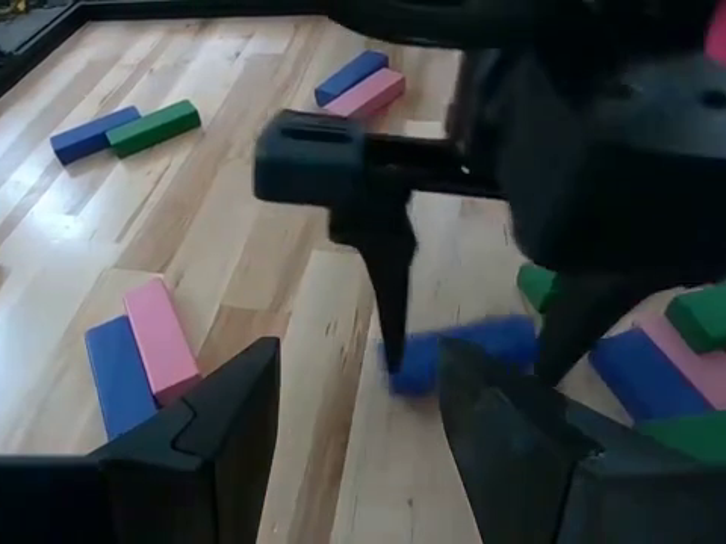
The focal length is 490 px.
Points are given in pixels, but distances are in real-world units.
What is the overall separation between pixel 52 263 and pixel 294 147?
0.814 feet

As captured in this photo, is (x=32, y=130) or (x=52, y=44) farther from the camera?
(x=52, y=44)

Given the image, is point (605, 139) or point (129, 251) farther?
point (129, 251)

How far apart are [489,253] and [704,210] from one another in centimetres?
19.5

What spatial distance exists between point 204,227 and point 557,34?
253mm

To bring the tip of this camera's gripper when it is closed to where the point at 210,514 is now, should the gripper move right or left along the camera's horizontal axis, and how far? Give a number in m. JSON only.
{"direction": "left", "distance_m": 0.018}

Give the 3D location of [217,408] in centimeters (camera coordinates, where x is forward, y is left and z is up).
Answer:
(6.9, 2.1, -2.0)

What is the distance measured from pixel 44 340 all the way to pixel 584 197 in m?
0.29

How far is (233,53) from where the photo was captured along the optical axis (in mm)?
490

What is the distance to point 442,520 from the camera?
0.665 feet

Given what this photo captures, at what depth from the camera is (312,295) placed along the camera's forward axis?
28.2cm

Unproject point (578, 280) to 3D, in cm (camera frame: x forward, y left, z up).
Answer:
(19.5, -8.2, -0.3)

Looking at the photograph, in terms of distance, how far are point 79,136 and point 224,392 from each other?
0.39 meters

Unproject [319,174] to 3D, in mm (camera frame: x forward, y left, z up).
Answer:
(148, 13, 29)

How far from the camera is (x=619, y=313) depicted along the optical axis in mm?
186

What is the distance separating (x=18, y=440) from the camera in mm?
229

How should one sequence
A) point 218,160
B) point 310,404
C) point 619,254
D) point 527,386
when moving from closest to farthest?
1. point 527,386
2. point 619,254
3. point 310,404
4. point 218,160

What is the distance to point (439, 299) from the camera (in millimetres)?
276

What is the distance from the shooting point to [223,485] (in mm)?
61

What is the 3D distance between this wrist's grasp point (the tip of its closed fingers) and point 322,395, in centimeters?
13.9

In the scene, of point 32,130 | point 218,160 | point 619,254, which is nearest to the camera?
point 619,254

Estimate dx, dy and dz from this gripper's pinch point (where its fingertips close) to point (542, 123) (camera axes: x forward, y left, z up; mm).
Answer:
(4, -40, 53)

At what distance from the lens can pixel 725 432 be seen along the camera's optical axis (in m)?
0.20

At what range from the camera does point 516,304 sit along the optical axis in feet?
0.89

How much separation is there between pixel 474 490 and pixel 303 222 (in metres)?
0.25

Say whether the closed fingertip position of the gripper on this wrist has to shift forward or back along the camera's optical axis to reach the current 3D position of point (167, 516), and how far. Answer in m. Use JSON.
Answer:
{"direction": "back", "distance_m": 0.067}

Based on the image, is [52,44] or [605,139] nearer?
[605,139]
